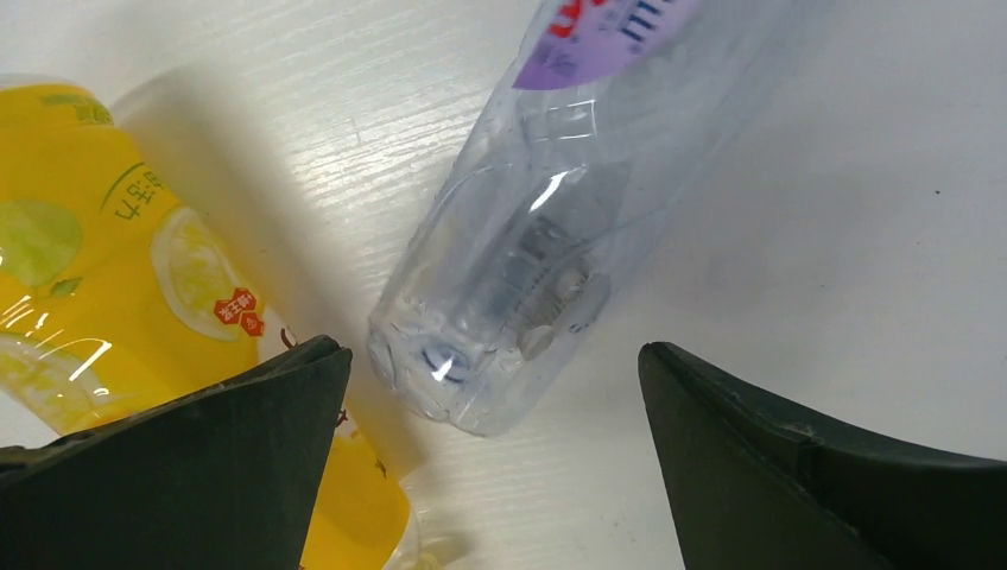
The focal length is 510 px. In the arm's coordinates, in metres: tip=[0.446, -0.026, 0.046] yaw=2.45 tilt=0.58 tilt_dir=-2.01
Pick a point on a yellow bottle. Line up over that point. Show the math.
Yellow bottle: at (138, 321)
Where the gripper would land: (498, 328)
Gap right in the picture ~ -0.085 m
Gap up in the picture ~ 0.014 m
Picture right, in the arm's axes = (cos(yaw), sin(yaw)) = (cos(2.45), sin(2.45)) = (-0.770, 0.638)
Picture up, in the arm's axes = (-sin(yaw), cos(yaw)) = (-0.638, -0.770)
Move = gap right * picture right + gap up * picture up = -0.085 * (-0.770, 0.638) + 0.014 * (-0.638, -0.770) = (0.057, -0.065) m
New position = tip + move = (0.446, -0.026) + (0.057, -0.065) = (0.503, -0.091) m
Distance to move = sqrt(0.057**2 + (-0.065)**2) = 0.086 m
Lined up to begin with (within 0.02 m)? 0.086 >= 0.02, so no
